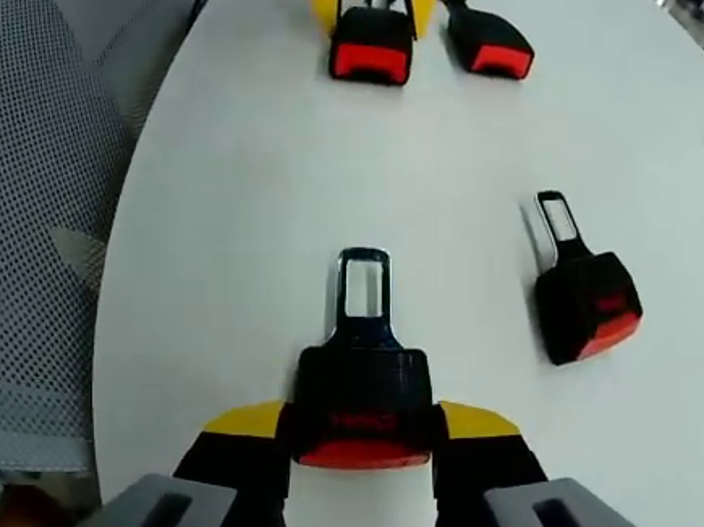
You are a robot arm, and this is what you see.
The depth at the spot at (462, 306) is 16.1cm.
From where the picture was taken, the spot at (458, 18) is about 20.7cm away.
The spot at (447, 267) appears at a camera distance of 16.7cm.
The distance between the camera and the spot at (356, 130) comes out to 19.3cm.
